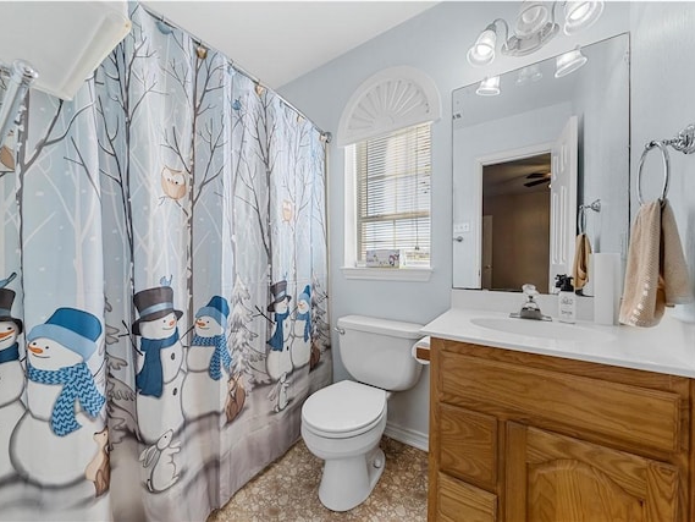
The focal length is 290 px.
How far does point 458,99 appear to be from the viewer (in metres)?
1.50

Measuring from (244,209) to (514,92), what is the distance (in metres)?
1.39

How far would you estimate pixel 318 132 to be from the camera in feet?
6.24

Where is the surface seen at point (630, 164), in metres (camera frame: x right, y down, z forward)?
(1.10, -0.38, 1.13)

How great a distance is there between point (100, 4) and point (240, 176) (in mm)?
820

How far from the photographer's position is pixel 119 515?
3.34ft

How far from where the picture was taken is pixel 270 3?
4.97ft

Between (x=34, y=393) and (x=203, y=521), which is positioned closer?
(x=34, y=393)

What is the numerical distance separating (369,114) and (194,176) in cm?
113

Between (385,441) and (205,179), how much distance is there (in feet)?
5.62

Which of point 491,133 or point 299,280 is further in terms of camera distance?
point 299,280

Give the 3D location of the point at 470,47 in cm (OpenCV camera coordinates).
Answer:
(62, -108, 146)

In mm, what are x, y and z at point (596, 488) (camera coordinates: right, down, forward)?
(653, 596, 762)

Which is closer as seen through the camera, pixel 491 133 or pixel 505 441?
pixel 505 441

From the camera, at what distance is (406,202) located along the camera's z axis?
177cm

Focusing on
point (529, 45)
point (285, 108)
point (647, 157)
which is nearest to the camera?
point (647, 157)

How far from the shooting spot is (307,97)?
208 centimetres

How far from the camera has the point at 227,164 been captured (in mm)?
1277

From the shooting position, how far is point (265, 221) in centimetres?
150

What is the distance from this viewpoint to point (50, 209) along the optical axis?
2.68ft

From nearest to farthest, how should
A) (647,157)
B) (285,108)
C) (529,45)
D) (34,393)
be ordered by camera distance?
1. (34,393)
2. (647,157)
3. (529,45)
4. (285,108)

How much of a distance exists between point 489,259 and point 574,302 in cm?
38

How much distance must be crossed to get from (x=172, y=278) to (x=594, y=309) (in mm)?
1625
